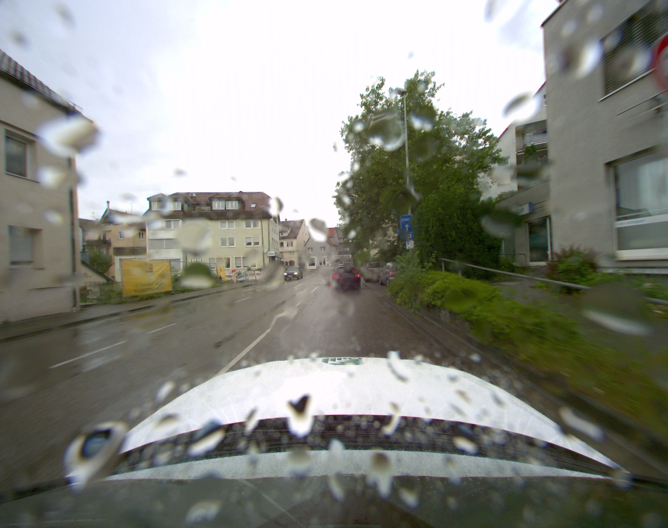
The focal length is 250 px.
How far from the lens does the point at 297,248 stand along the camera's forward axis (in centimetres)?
7268

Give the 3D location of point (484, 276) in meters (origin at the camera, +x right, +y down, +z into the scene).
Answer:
(5.56, 0.53, 9.54)

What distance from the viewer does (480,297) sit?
4.66 metres

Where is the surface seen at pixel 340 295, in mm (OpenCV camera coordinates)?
(67, 1556, 12037)

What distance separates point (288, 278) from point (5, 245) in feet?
77.0

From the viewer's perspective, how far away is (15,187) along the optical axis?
25.9ft

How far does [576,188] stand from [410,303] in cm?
553

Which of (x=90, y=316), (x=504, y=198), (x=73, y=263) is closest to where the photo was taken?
(x=90, y=316)

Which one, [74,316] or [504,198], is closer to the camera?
[74,316]

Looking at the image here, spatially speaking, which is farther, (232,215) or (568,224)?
(232,215)

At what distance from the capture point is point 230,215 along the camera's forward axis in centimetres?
3810

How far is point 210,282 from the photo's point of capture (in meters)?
20.5

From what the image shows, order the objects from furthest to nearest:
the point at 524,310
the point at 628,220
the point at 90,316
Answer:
the point at 90,316, the point at 628,220, the point at 524,310

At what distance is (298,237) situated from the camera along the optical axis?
73.6 metres

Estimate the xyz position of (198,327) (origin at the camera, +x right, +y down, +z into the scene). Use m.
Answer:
(-3.62, 1.65, 6.43)

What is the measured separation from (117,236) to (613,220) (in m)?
61.1

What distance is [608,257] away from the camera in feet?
20.4

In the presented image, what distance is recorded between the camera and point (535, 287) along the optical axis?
6831mm

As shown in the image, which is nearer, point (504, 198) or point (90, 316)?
point (90, 316)

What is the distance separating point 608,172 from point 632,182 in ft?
1.80

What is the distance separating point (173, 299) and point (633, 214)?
1729 centimetres

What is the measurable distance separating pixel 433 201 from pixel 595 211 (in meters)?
4.50

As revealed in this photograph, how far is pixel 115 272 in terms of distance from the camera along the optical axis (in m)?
36.8
